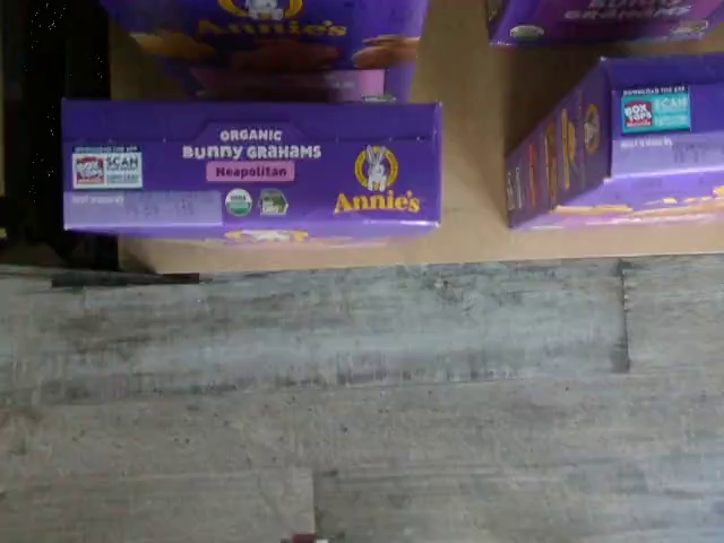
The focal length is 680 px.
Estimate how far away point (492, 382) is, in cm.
51.2
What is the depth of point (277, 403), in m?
0.52
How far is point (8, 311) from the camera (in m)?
0.52
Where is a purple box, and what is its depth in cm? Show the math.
Location: (250, 172)
Edge pixels: (65, 170), (441, 174)
Span in the image = sqrt((441 - 65)**2 + (174 - 170)**2) = 376 px
True span ~ 13.4 cm
Depth = focal length * true span / span in the image = 680 * 13.4 / 376 = 24.2 cm
